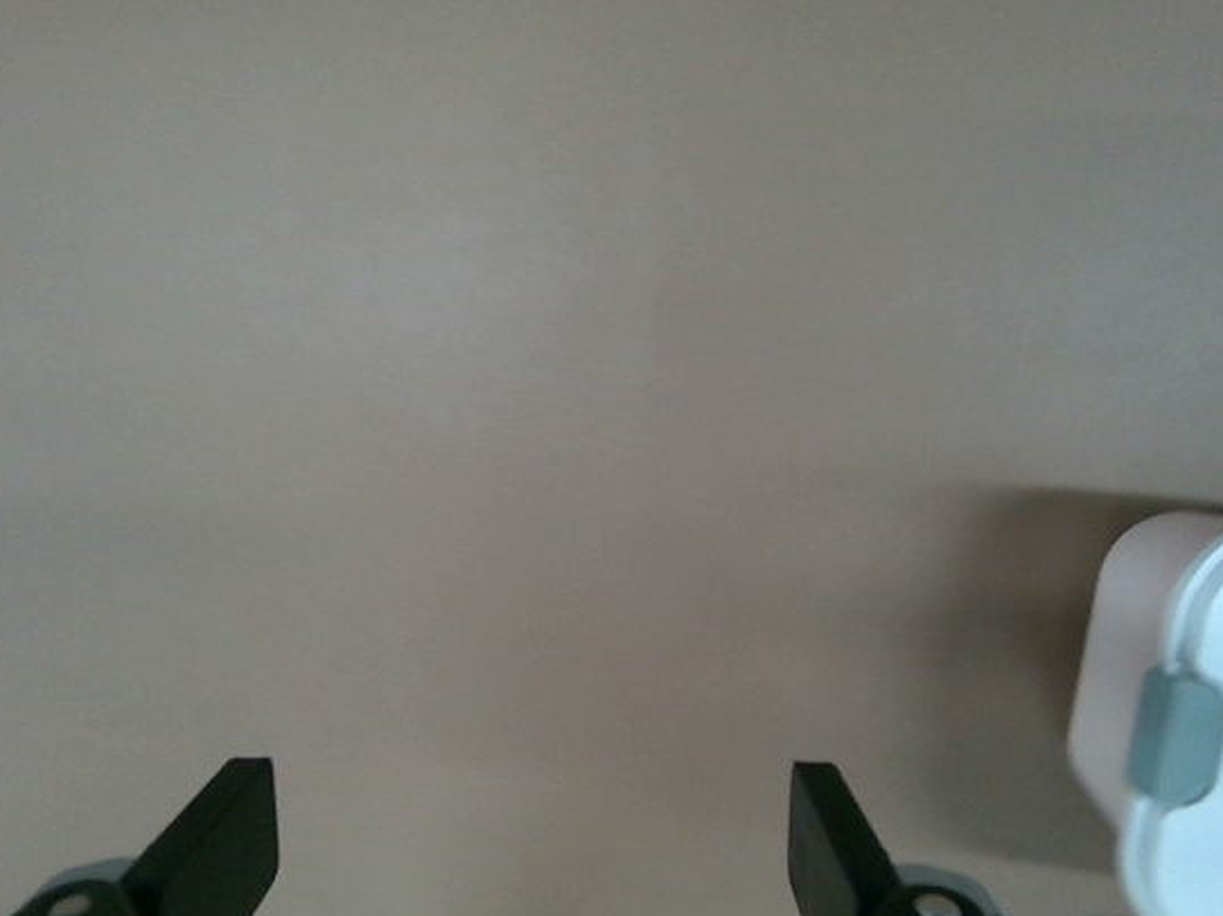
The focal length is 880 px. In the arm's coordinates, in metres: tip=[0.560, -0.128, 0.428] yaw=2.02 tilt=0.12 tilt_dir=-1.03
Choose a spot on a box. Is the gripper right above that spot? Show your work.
Box: at (1210, 763)
Where the gripper would land: (647, 507)
Error right in the picture ≈ 0.277 m
Error up in the picture ≈ -0.106 m
Picture right, in the arm's axes = (cos(yaw), sin(yaw)) = (cos(2.02), sin(2.02)) = (-0.434, 0.901)
Picture up, in the arm's axes = (-sin(yaw), cos(yaw)) = (-0.901, -0.434)
Move = error right × picture right + error up × picture up = 0.277 × (-0.434, 0.901) + (-0.106) × (-0.901, -0.434) = (-0.025, 0.296) m
Goal = tip + move = (0.560, -0.128) + (-0.025, 0.296) = (0.535, 0.168) m
Length of the move = √((-0.025)² + 0.296²) = 0.297 m
Lined up (within 0.02 m)? 0.297 ≥ 0.02, so no
